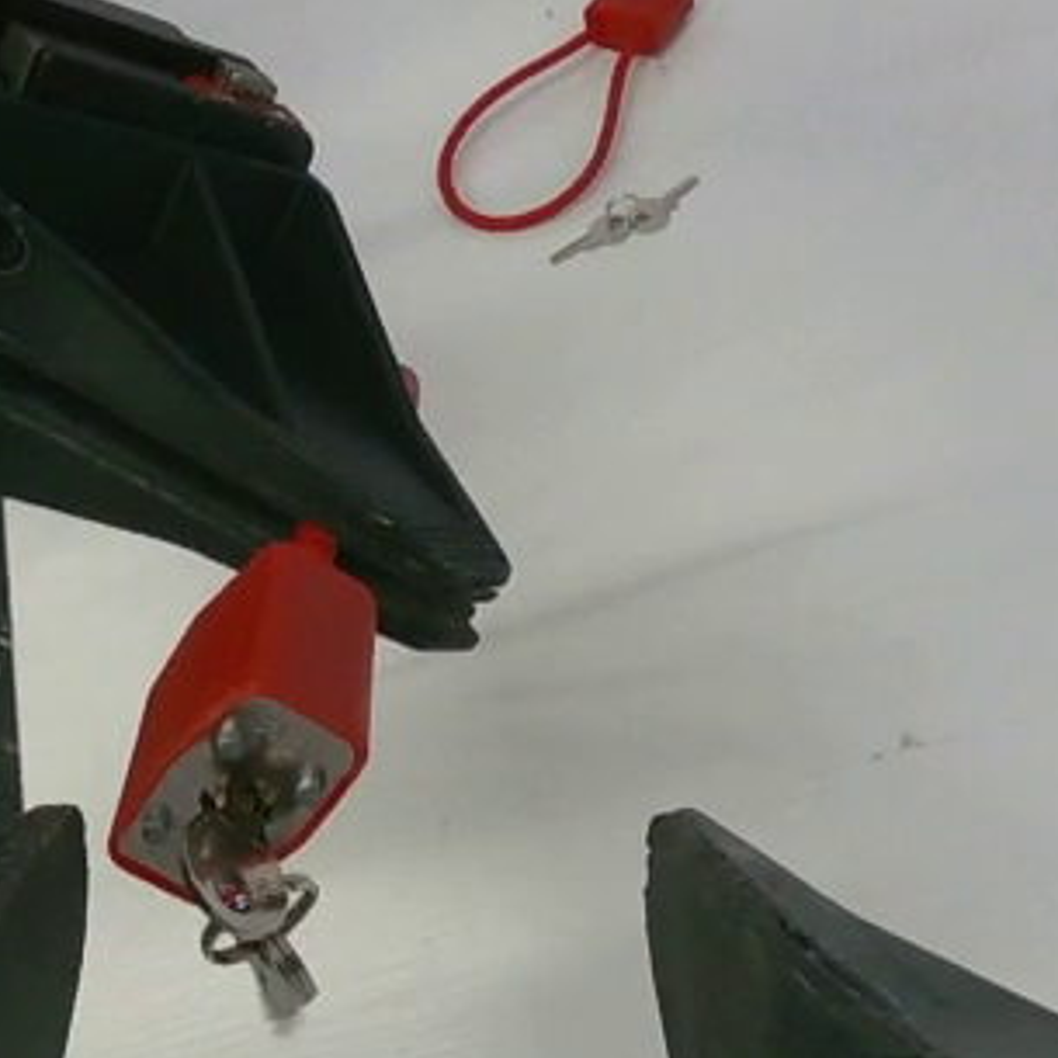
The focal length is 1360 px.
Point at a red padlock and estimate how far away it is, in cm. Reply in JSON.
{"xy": [265, 685], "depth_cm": 14.9}
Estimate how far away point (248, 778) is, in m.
0.153
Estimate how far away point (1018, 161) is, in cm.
47.7
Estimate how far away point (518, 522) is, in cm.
45.1
